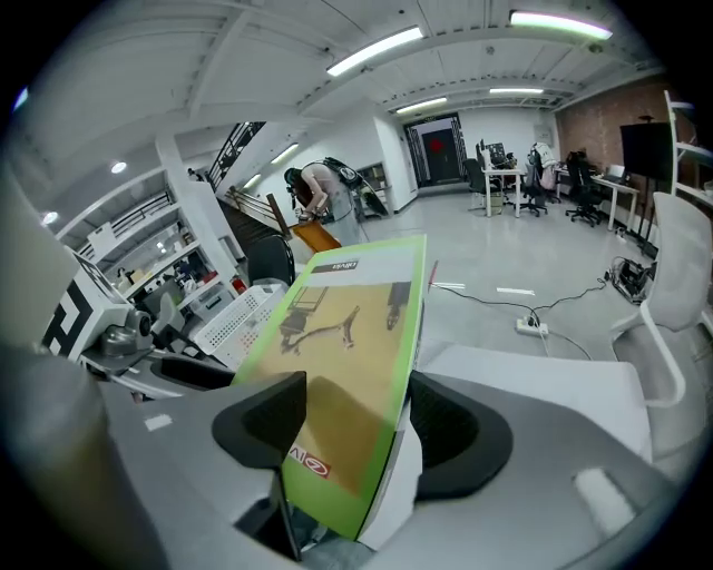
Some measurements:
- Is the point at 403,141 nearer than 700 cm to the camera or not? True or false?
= true
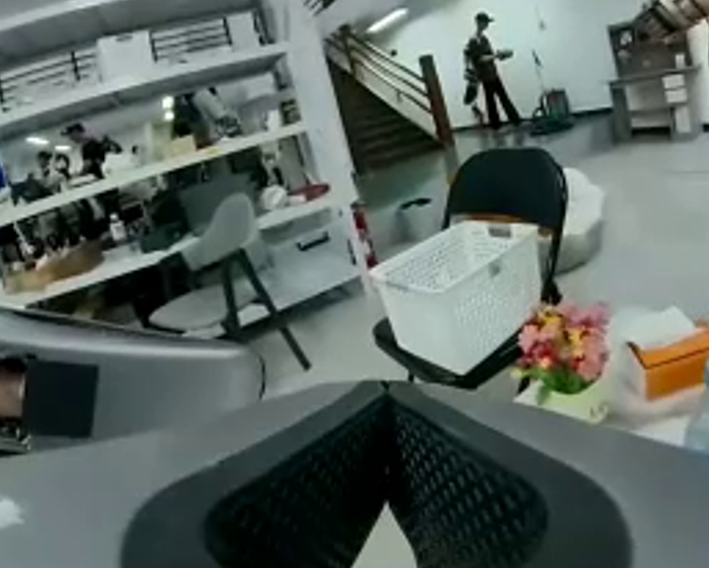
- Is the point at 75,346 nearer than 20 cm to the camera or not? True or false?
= true
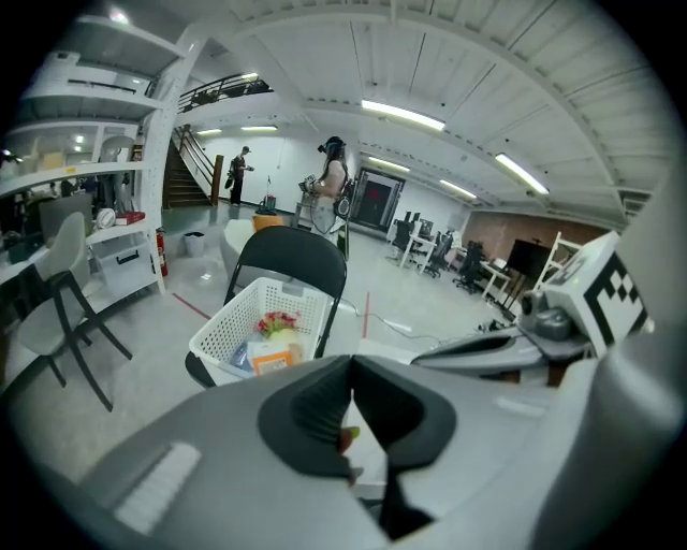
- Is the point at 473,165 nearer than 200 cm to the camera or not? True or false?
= false
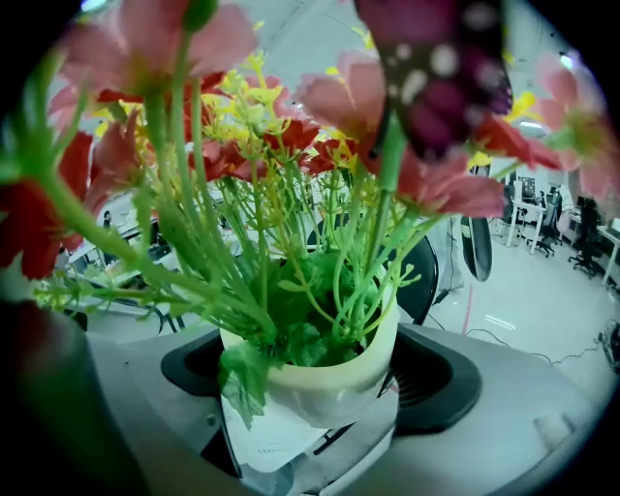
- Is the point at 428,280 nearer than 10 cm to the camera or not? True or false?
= false
